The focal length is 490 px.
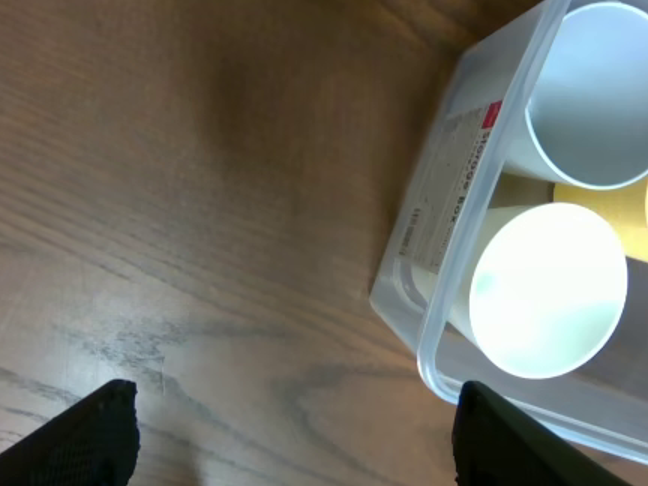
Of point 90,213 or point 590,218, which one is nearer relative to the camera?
point 590,218

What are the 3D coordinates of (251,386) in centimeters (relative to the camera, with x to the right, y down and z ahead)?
(-4.2, 8.3, 28.0)

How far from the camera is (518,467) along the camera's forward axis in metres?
0.072

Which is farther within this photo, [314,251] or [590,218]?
[314,251]

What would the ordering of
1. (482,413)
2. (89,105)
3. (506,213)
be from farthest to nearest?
1. (89,105)
2. (506,213)
3. (482,413)

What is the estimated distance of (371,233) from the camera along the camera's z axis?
28.7 centimetres

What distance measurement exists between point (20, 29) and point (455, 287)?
0.239 m

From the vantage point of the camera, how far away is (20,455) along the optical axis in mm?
62

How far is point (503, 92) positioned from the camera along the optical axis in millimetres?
215

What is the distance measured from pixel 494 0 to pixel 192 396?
287mm

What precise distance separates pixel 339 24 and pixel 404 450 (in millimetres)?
257

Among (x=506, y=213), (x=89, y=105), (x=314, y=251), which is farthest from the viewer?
(x=314, y=251)

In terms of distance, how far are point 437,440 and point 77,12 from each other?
32.1 centimetres

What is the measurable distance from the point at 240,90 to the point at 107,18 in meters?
0.076

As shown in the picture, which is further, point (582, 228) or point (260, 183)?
point (260, 183)

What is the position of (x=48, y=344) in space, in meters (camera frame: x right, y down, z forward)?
(-0.147, 0.054, 0.249)

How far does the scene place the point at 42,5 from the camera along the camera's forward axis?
0.751 feet

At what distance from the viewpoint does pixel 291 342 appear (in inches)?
11.16

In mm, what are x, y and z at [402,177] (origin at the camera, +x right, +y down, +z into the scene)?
(45, -38, 288)

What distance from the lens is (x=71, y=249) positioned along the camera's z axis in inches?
9.70

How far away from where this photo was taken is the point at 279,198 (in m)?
0.271

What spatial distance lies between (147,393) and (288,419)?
0.272 ft

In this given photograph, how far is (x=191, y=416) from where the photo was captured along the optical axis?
273 millimetres
